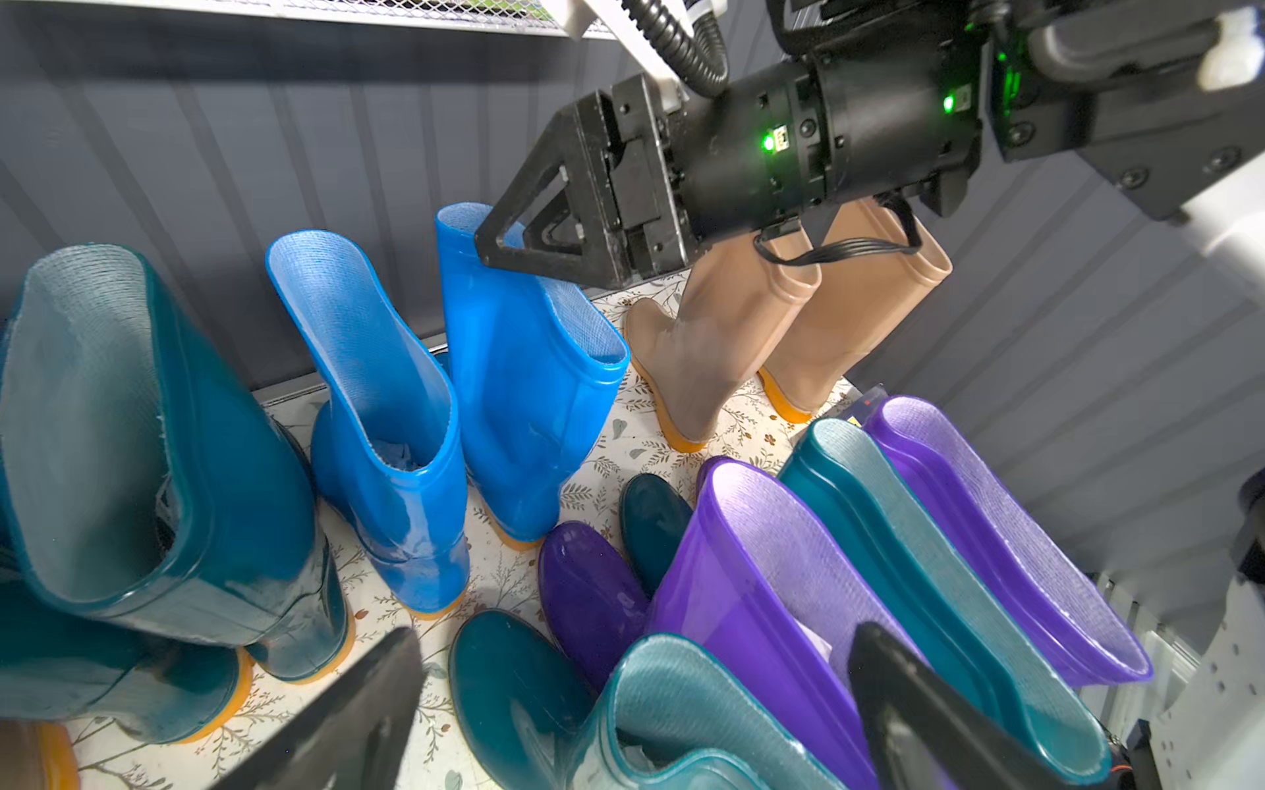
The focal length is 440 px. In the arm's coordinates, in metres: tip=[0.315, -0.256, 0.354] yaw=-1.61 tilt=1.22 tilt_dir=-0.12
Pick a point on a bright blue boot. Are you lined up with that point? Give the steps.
Bright blue boot: pixel (537, 355)
Where the gripper would land if lowered straight down: (546, 764)
Error right in the picture ≈ -0.039 m
Error up in the picture ≈ 0.165 m
Picture right, in the arm's axes = (cos(yaw), sin(yaw)) = (cos(-1.61), sin(-1.61)) = (-0.039, -0.999)
Picture up, in the arm's axes = (-sin(yaw), cos(yaw)) = (0.999, -0.039)
Move = error right × picture right + error up × picture up = -0.039 × (-0.039, -0.999) + 0.165 × (0.999, -0.039) = (0.166, 0.033) m
Target = tip + move = (0.315, -0.256) + (0.166, 0.033) = (0.481, -0.223) m
Distance to move = √(0.166² + 0.033²) = 0.169 m
Lined up (within 0.02 m)? 0.169 ≥ 0.02, so no
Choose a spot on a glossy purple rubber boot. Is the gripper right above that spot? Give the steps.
Glossy purple rubber boot: pixel (1051, 599)
Where the gripper would land if lowered straight down: (546, 764)
Error right in the picture ≈ 0.226 m
Error up in the picture ≈ 0.050 m
Picture right, in the arm's axes = (cos(yaw), sin(yaw)) = (cos(-1.61), sin(-1.61)) = (-0.039, -0.999)
Picture up, in the arm's axes = (-sin(yaw), cos(yaw)) = (0.999, -0.039)
Move = error right × picture right + error up × picture up = 0.226 × (-0.039, -0.999) + 0.050 × (0.999, -0.039) = (0.041, -0.228) m
Target = tip + move = (0.315, -0.256) + (0.041, -0.228) = (0.356, -0.484) m
Distance to move = √(0.041² + (-0.228)²) = 0.232 m
Lined up (within 0.02 m)? 0.232 ≥ 0.02, so no
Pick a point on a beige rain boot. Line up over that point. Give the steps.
Beige rain boot: pixel (696, 355)
Where the gripper would land if lowered straight down: (546, 764)
Error right in the picture ≈ 0.113 m
Error up in the picture ≈ 0.327 m
Picture right, in the arm's axes = (cos(yaw), sin(yaw)) = (cos(-1.61), sin(-1.61)) = (-0.039, -0.999)
Picture up, in the arm's axes = (-sin(yaw), cos(yaw)) = (0.999, -0.039)
Move = error right × picture right + error up × picture up = 0.113 × (-0.039, -0.999) + 0.327 × (0.999, -0.039) = (0.322, -0.126) m
Target = tip + move = (0.315, -0.256) + (0.322, -0.126) = (0.637, -0.382) m
Distance to move = √(0.322² + (-0.126)²) = 0.346 m
Lined up before moving (within 0.02 m)? 0.346 ≥ 0.02, so no
